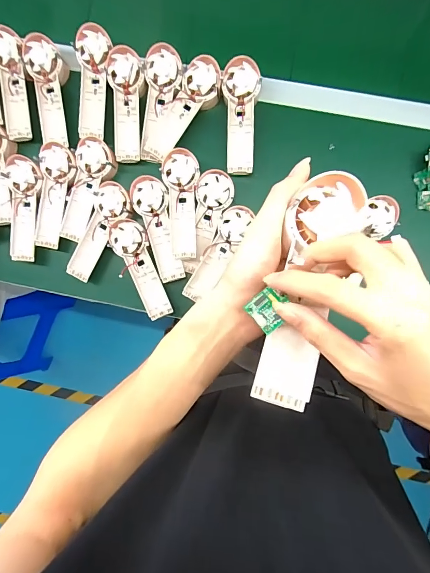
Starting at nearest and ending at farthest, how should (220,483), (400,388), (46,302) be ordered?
(400,388)
(220,483)
(46,302)

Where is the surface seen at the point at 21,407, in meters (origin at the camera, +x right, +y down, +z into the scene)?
(-1.041, 0.654, 1.876)

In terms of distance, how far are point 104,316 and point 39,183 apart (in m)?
0.938

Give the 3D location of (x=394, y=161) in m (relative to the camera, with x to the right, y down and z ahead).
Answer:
(0.307, -0.214, 0.596)

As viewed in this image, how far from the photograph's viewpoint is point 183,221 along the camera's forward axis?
57.8cm

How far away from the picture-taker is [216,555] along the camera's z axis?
0.195m

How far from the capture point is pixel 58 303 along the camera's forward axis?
1.318 metres

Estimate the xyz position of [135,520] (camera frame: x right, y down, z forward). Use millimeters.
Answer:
(-47, 140, 208)

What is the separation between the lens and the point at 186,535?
0.202 m

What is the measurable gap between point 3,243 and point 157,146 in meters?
0.328

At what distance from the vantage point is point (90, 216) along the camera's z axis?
23.86 inches

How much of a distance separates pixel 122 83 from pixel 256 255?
49.0 cm

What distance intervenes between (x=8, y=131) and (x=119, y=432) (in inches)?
22.91

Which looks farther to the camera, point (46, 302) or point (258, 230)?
point (46, 302)

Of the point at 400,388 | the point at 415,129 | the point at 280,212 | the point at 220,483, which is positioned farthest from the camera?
the point at 415,129

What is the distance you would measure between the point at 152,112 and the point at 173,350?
18.62 inches

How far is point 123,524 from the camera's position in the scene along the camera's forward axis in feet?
0.676

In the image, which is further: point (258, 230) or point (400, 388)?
point (258, 230)

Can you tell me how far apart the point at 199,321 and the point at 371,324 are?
13.0cm

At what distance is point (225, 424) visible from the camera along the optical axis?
11.63 inches

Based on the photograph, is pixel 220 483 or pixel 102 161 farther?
pixel 102 161

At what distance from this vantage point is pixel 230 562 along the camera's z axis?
0.632 feet

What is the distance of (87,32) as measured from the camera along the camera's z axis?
572 mm
